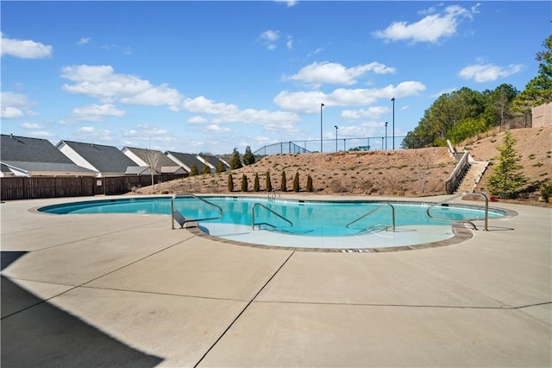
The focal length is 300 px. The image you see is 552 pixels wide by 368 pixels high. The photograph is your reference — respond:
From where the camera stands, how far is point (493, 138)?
28.7 metres

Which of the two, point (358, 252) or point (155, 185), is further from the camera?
point (155, 185)

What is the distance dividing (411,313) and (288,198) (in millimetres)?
16189

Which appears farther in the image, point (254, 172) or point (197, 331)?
point (254, 172)

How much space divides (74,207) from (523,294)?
1966 cm

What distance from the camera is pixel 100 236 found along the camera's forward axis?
304 inches

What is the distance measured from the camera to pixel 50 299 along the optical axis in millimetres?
3766

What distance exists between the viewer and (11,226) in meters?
9.18

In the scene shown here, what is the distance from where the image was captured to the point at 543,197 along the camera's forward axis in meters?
14.0

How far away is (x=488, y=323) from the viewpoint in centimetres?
306

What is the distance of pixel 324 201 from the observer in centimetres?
1722

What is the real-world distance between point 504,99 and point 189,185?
4768 cm

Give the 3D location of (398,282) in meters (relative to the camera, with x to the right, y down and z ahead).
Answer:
(1.74, 1.39, 4.29)

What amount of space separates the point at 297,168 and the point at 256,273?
27323 millimetres

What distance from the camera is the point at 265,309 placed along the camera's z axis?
341 cm

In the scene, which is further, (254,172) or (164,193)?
(254,172)

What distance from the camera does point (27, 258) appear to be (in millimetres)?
5621

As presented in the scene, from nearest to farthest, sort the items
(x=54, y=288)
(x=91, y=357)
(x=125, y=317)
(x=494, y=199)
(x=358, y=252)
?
(x=91, y=357) → (x=125, y=317) → (x=54, y=288) → (x=358, y=252) → (x=494, y=199)

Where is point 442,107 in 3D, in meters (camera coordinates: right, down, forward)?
(27.09, -12.39, 49.16)

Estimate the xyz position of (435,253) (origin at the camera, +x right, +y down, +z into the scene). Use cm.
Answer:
(310, 134, 586)

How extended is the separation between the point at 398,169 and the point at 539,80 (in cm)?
1084

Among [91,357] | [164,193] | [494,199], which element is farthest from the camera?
[164,193]

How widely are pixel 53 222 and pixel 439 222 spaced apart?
43.6 ft
